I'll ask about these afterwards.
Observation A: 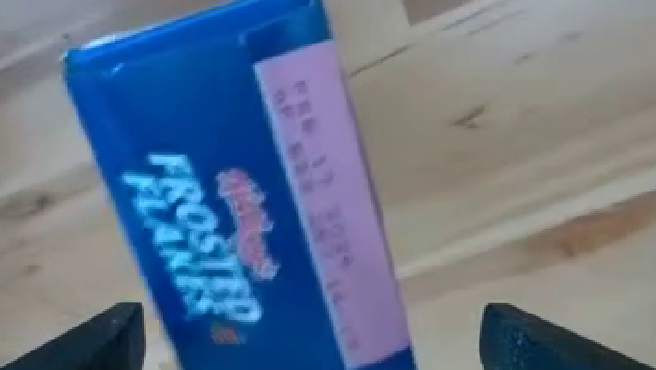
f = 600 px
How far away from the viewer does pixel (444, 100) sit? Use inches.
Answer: It's 8.7 inches away.
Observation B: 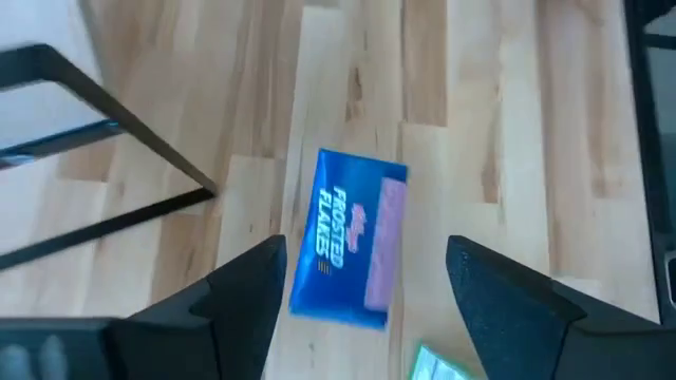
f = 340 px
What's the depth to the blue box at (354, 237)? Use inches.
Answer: Maybe 5.7 inches.
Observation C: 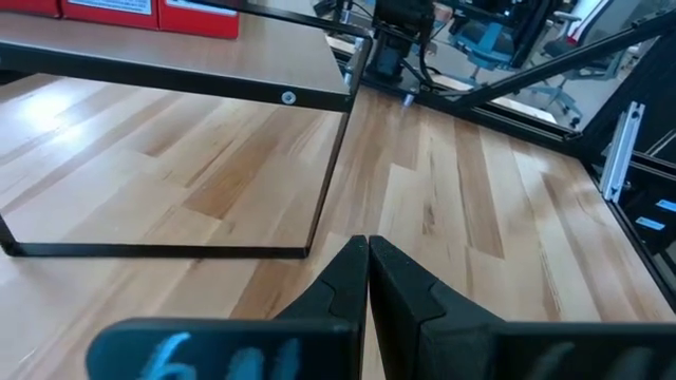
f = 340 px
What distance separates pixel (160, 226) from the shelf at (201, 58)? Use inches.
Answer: It comes to 6.0 inches.
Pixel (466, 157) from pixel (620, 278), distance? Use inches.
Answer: Just about 8.8 inches.
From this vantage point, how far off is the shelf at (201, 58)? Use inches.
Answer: 7.0 inches or so.
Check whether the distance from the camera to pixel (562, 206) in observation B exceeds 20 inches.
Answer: no
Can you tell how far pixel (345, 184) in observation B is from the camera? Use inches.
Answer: 5.8 inches.
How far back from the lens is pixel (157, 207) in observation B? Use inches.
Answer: Pixel (157, 207) in observation B sits about 10.1 inches away.
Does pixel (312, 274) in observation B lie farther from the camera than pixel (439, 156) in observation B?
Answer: no
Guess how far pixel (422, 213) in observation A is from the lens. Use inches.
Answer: Close to 9.1 inches.
